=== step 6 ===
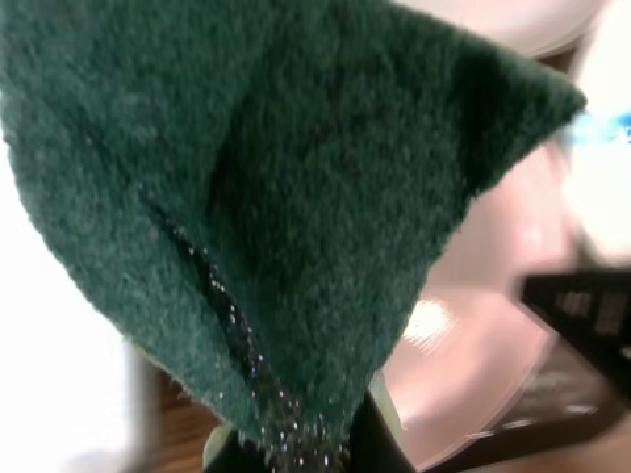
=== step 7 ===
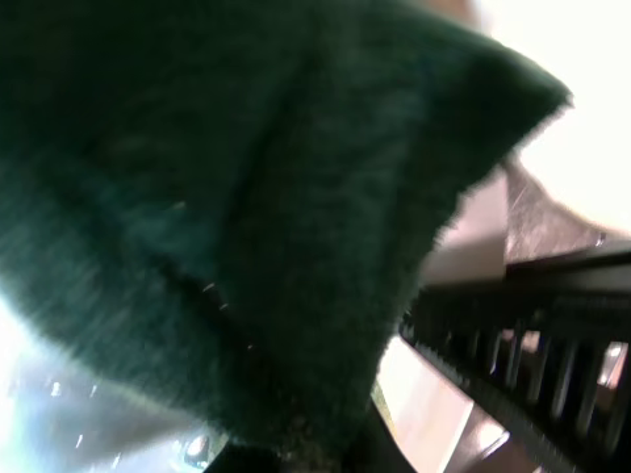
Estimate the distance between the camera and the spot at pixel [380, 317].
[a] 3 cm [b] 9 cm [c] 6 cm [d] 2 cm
b
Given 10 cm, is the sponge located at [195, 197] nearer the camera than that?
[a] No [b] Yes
b
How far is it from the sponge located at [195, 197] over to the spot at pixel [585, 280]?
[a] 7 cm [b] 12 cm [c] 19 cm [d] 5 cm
a
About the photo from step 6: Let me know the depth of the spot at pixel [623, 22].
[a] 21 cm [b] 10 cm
a
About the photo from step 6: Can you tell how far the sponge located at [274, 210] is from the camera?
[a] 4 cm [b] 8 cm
b
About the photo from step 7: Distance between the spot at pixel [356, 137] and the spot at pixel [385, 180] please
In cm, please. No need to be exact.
1 cm
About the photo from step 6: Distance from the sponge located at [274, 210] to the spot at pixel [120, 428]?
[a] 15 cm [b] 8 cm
a
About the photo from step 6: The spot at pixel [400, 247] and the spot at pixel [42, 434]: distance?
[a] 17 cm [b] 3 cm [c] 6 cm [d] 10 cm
a
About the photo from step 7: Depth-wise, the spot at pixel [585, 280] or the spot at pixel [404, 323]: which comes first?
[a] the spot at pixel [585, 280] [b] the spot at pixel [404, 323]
a
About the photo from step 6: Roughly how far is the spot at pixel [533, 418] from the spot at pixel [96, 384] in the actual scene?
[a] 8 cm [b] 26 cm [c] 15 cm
b
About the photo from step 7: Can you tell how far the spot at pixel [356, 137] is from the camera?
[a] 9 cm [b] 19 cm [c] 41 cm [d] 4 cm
a
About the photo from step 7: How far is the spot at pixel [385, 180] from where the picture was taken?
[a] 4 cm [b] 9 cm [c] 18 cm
b
